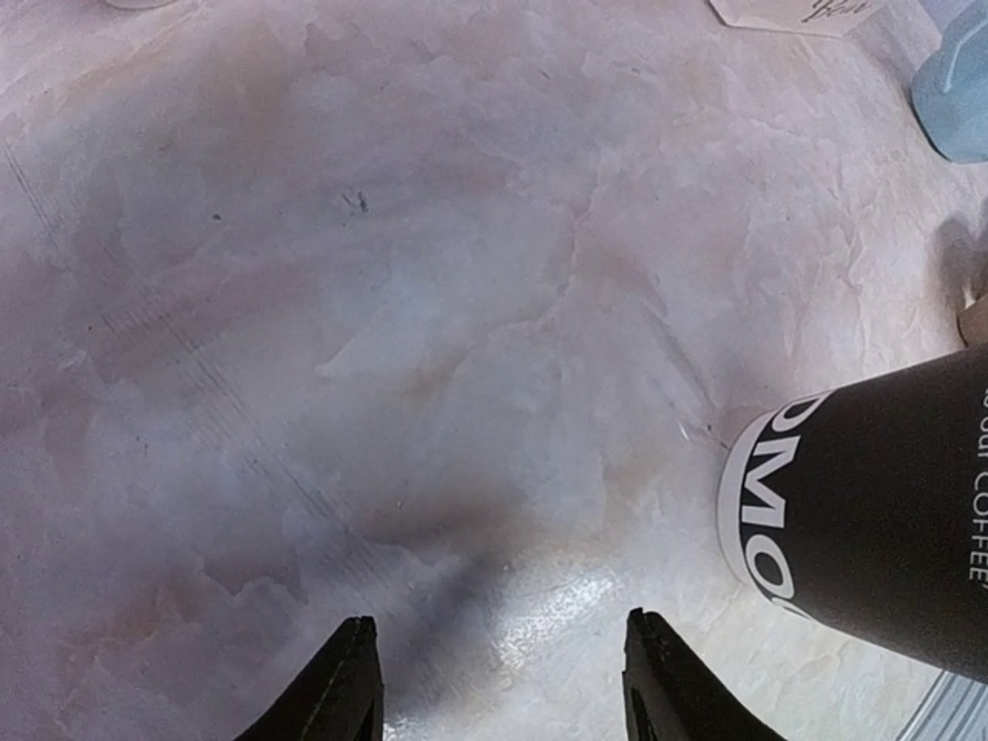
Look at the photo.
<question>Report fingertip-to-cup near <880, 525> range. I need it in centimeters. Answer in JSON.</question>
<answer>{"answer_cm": 7.7}</answer>
